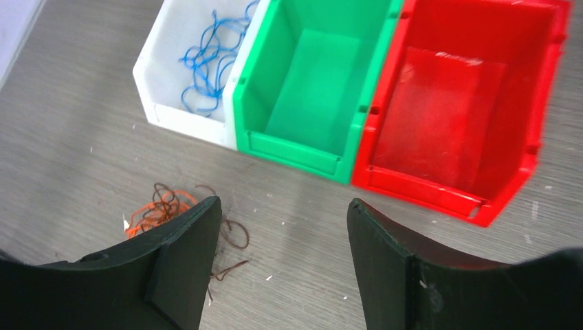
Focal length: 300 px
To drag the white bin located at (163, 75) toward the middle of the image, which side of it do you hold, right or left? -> right
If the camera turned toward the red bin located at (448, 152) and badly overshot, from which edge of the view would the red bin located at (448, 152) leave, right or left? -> left
